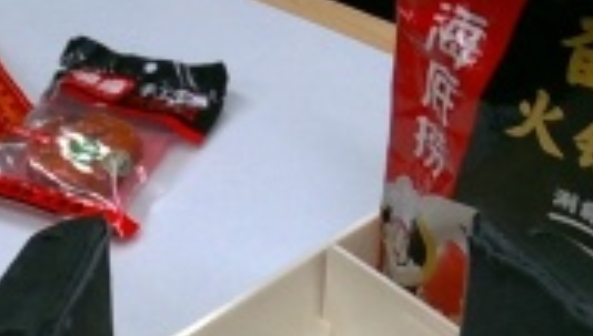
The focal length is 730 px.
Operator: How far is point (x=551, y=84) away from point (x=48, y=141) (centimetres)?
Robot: 26.8 cm.
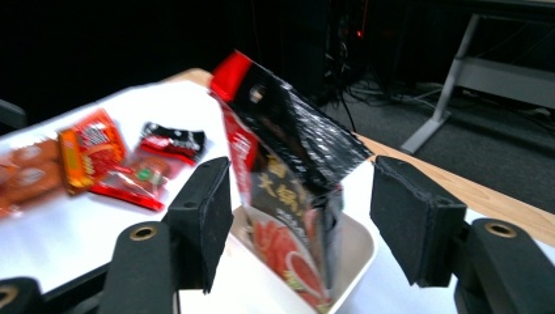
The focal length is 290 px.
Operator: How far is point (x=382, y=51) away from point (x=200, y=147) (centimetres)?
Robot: 162.4 cm.
